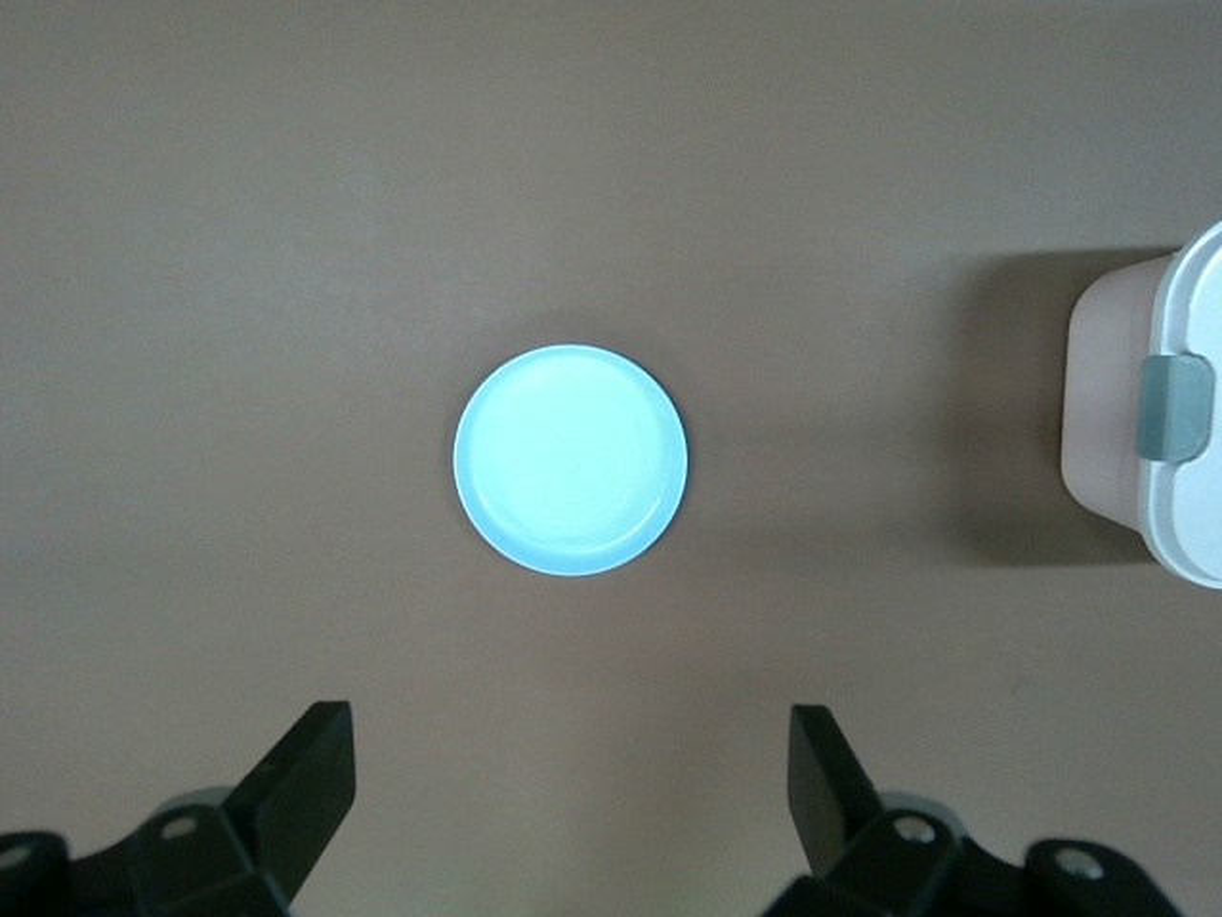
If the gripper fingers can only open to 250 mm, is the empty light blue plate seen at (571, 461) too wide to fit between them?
No.
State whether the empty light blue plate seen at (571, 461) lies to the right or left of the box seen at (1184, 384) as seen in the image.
Left.
